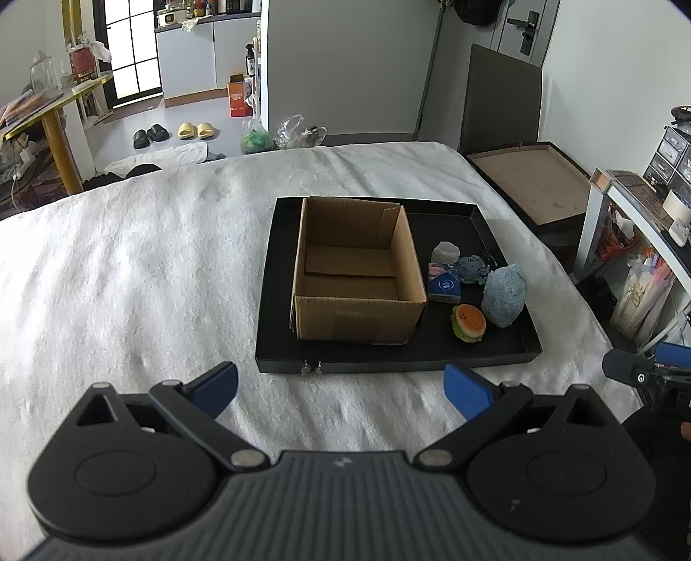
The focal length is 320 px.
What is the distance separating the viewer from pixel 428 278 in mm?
496

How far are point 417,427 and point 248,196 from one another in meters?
0.540

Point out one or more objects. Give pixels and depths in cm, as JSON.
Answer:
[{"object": "white blanket", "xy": [130, 258], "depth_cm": 49.9}]

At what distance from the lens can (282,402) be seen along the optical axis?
363 mm

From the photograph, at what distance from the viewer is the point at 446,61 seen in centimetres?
133.9

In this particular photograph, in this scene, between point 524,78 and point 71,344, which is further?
point 524,78

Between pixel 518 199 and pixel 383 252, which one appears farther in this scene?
pixel 518 199

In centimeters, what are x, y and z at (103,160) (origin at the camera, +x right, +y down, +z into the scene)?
(-160.7, -85.4, 159.2)

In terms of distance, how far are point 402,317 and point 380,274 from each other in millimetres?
134

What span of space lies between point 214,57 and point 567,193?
2.614 meters

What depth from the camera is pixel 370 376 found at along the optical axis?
1.309 feet

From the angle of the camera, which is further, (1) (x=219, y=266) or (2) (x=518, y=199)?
(2) (x=518, y=199)

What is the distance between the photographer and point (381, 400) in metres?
0.383

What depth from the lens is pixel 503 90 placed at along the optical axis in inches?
31.77

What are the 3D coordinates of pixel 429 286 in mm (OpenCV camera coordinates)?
(134, 0, 481)

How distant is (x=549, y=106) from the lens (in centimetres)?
86.9

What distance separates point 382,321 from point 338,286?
0.406 ft

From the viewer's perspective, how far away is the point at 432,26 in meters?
1.261
